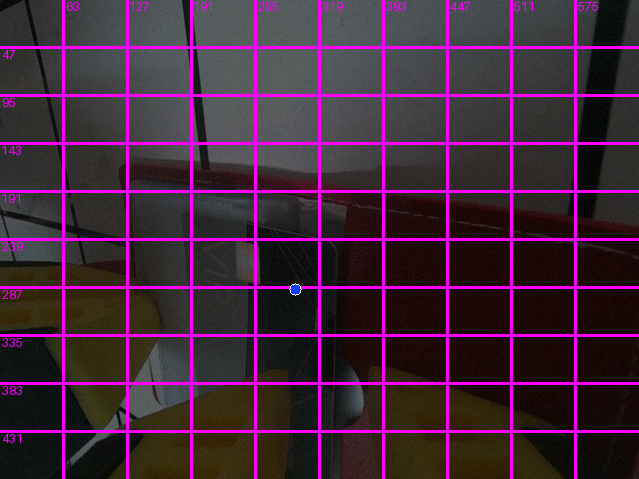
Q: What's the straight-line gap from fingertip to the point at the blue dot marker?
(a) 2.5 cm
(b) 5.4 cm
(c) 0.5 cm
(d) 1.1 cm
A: a
